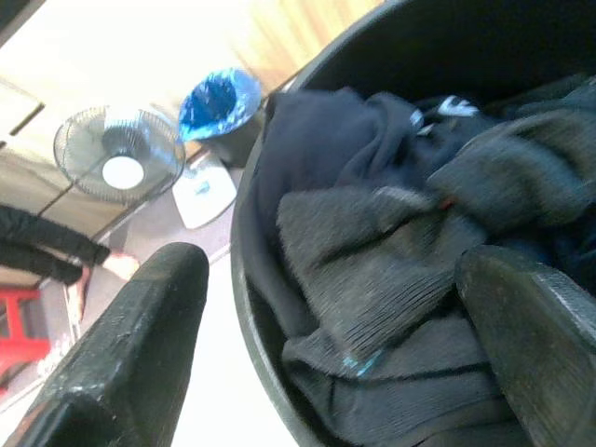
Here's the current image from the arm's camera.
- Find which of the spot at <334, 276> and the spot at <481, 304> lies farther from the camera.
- the spot at <334, 276>
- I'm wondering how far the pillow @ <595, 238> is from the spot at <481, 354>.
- There isn't a pillow in this view.
